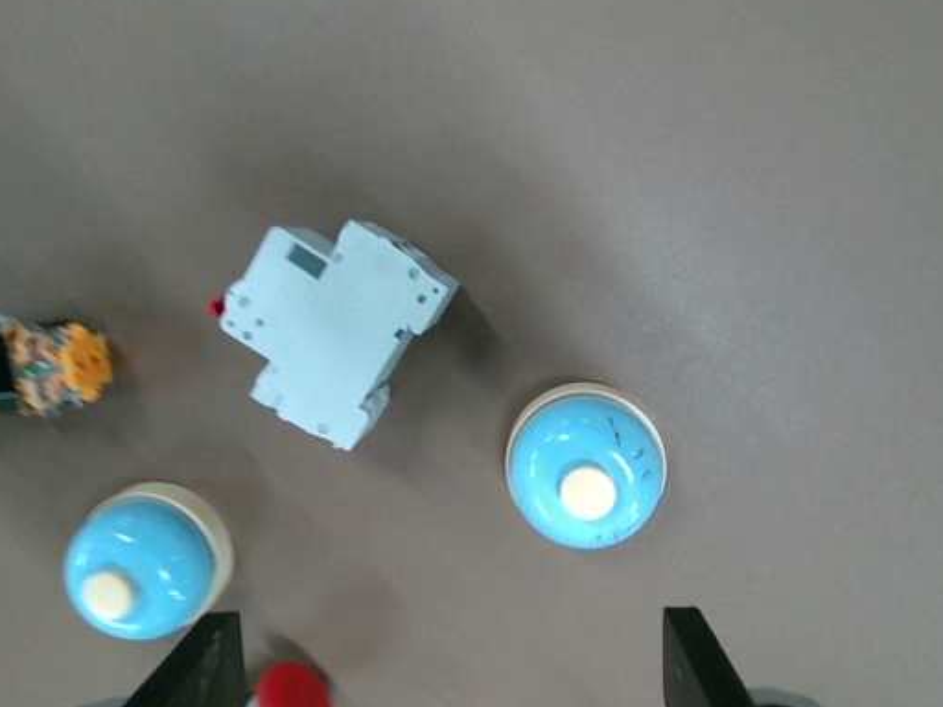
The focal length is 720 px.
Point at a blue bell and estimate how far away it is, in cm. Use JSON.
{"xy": [586, 466], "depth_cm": 25.2}
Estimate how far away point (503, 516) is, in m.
0.301
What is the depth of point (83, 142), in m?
0.289
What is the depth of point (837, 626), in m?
0.296
